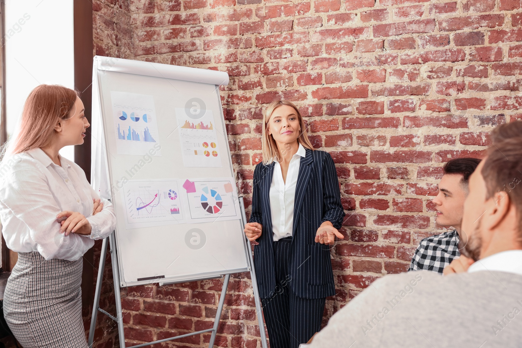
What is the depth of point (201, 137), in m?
2.02
